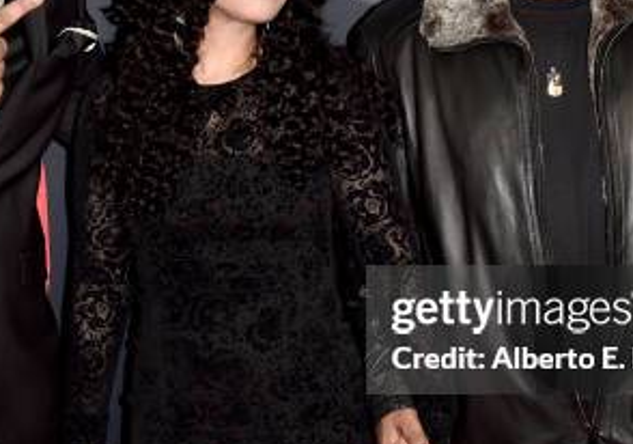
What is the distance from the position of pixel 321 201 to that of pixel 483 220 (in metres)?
0.39

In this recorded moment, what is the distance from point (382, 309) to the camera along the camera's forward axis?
101 inches

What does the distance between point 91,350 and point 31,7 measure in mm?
715

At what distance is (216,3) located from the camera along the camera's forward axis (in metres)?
2.42

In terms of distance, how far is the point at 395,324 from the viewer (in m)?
2.58

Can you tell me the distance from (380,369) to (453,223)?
1.11ft

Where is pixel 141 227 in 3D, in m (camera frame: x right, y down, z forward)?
(-0.34, 0.01, 2.39)

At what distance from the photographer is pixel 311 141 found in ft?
7.73

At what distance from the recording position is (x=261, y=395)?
235cm

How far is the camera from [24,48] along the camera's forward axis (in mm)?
2476

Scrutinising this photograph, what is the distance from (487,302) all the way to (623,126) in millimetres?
451

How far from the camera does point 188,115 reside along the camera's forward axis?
7.82ft

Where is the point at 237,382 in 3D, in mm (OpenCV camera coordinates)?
(-147, 299, 2348)

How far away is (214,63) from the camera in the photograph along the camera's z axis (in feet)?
8.08

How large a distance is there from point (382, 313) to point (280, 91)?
20.0 inches

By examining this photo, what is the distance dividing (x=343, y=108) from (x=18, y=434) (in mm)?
917

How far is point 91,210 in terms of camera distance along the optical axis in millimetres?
2455

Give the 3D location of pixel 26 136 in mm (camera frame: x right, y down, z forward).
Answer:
(-575, -168, 2458)
